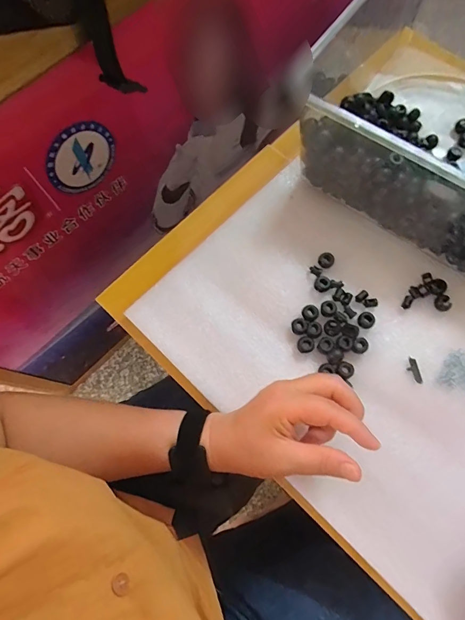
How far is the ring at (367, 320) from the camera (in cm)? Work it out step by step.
Opposite edges: (357, 320), (375, 320)
True size: about 2.0 cm
Apparent size = 375 - 357 = 18 px
Focal length: about 370 px
Distance = focal length * true size / apparent size = 370 * 2.0 / 18 = 41.1 cm
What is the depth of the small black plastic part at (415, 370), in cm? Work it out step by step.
Opposite edges: (409, 357), (418, 384)
True size: about 3.0 cm
Apparent size = sqrt((418 - 409)^2 + (384 - 357)^2) = 28 px
Distance = focal length * true size / apparent size = 370 * 3.0 / 28 = 39.6 cm
